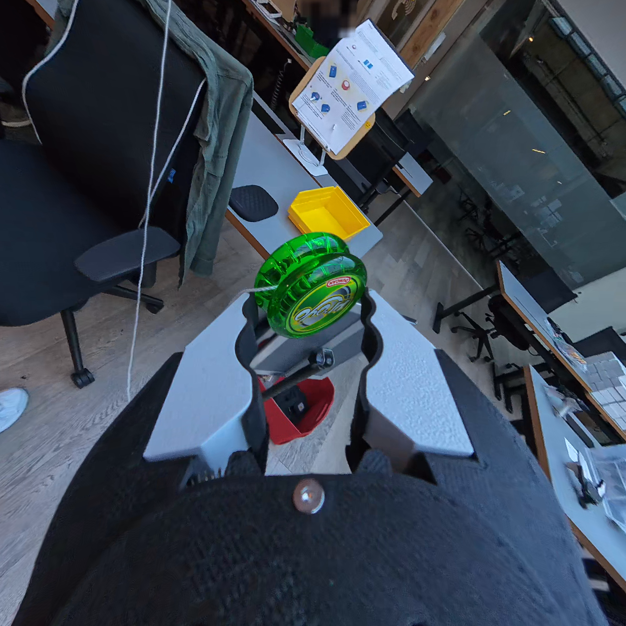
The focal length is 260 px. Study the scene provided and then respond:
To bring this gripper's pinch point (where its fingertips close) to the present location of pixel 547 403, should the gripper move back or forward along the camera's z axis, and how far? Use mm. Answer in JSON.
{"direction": "forward", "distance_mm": 1150}

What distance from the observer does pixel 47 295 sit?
629 millimetres

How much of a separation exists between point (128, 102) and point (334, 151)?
756 mm

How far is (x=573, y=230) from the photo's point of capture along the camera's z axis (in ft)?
12.13

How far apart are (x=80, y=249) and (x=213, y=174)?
1.346 feet

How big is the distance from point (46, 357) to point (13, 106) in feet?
4.39

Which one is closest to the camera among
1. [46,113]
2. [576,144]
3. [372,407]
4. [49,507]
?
[372,407]

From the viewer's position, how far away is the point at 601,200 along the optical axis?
3438 millimetres

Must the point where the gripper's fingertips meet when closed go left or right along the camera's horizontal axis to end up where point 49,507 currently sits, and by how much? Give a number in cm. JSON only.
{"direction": "left", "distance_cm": 79.4}

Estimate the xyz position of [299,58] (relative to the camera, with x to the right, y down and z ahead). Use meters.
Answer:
(-0.106, -1.999, 2.066)

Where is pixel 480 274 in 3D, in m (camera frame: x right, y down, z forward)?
(3.098, -0.722, 4.869)

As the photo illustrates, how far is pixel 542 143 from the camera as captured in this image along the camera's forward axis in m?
3.41

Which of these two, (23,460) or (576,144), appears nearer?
(23,460)

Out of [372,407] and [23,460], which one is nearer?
[372,407]

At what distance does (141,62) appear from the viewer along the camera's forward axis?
0.60m

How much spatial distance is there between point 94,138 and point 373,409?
0.94m

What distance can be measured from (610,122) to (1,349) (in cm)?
560.8

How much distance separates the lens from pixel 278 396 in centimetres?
133.9

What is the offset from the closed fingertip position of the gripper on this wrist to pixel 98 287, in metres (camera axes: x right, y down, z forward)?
(-0.578, -0.057, 0.556)

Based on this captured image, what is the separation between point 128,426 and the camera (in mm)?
67

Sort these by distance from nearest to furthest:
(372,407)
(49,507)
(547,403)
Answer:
(372,407) < (49,507) < (547,403)

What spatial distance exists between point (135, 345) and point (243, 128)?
3.155 ft

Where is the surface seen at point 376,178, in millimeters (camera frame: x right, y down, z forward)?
(468, -995, 1938)

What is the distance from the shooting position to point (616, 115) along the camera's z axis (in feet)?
10.03

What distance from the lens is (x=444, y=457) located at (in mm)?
60

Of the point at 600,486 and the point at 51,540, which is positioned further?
the point at 600,486

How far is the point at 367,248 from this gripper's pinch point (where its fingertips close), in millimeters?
1101
